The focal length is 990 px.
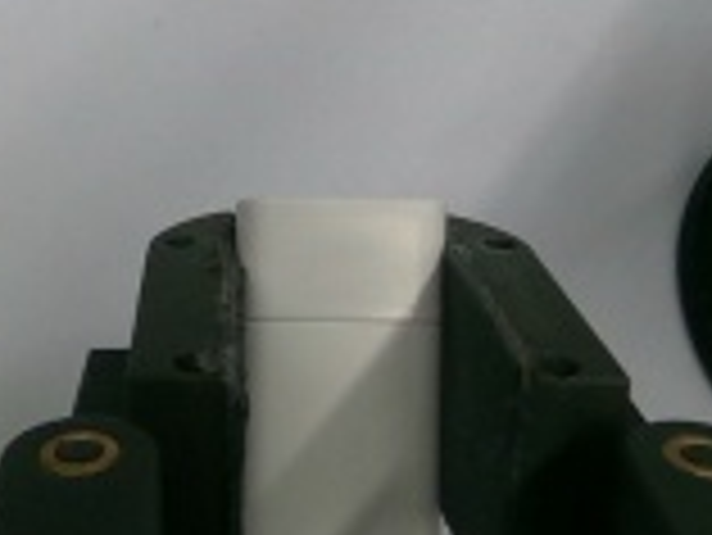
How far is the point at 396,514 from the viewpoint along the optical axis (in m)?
0.10

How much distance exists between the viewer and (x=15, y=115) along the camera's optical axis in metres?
0.18

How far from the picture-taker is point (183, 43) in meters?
0.20

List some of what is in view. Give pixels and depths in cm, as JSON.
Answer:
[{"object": "white pen", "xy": [328, 460], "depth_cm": 9.4}]

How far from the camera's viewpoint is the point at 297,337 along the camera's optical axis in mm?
95

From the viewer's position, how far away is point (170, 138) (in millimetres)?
189

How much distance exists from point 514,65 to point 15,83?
3.96 inches

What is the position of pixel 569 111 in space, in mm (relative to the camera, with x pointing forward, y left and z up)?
(203, -42, 32)

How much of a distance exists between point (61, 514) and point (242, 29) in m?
0.15

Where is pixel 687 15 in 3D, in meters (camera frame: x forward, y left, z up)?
(0.214, -0.069, 0.053)

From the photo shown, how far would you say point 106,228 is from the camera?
7.13 inches

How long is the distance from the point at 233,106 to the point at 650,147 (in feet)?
0.27

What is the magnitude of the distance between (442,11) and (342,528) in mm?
138

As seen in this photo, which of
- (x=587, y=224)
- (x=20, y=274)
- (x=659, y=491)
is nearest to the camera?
(x=659, y=491)

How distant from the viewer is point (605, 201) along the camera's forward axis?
198mm

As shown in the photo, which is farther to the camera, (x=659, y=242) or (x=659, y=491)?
(x=659, y=242)

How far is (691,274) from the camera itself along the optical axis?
0.19 m

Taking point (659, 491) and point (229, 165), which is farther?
point (229, 165)
